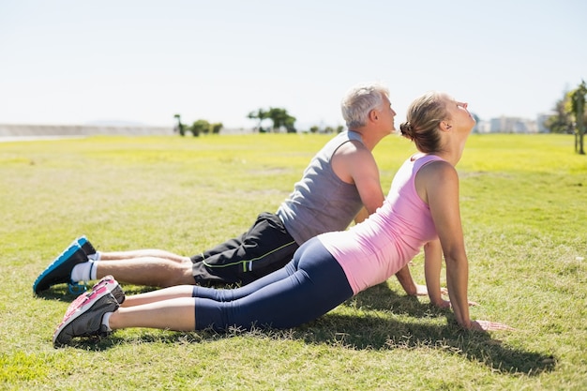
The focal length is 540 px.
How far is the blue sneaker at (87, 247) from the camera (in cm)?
502.5
